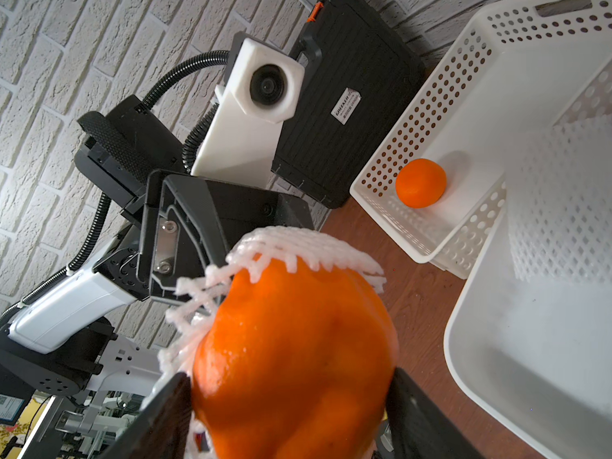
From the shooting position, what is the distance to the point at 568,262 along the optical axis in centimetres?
26.2

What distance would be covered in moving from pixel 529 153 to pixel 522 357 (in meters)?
0.18

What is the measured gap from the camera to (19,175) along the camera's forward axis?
552mm

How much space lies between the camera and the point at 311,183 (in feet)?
2.14

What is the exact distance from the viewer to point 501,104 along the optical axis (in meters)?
0.43

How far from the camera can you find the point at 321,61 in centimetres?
57.1

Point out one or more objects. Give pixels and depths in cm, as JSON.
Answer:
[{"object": "orange", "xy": [293, 362], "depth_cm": 7.7}]

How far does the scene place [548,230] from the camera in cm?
26.6

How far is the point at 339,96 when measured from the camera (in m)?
0.60

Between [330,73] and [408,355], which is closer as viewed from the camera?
[408,355]

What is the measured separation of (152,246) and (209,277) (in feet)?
0.27

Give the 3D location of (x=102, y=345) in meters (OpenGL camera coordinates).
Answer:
(-0.290, -0.153, -0.375)

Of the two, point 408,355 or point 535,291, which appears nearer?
point 535,291

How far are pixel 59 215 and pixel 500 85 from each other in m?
0.90

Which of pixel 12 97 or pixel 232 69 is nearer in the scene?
pixel 232 69

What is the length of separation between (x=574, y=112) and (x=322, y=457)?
36.3 centimetres

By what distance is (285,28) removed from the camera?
665 millimetres

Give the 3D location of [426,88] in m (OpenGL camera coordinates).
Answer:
(0.203, 0.224, -0.482)
